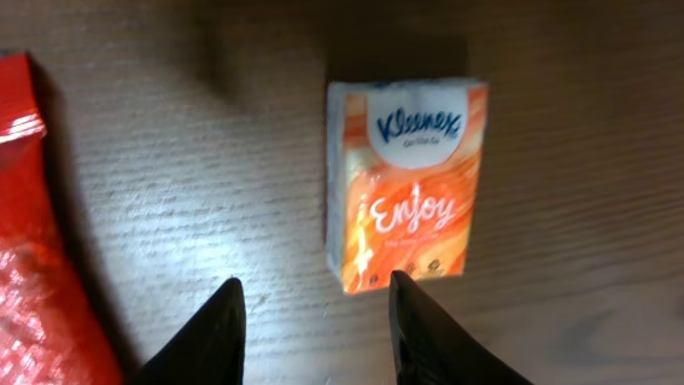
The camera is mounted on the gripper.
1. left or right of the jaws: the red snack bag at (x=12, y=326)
Left.
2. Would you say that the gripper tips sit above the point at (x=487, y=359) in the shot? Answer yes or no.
Yes.
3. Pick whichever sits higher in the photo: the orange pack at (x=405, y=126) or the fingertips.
The orange pack at (x=405, y=126).
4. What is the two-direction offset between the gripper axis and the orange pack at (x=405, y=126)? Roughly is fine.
3 centimetres to the right and 3 centimetres up.
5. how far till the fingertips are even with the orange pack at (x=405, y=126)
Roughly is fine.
Around 4 centimetres.
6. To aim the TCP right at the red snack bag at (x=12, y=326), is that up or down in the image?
Down.
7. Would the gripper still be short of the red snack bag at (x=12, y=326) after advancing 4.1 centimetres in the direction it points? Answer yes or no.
No.
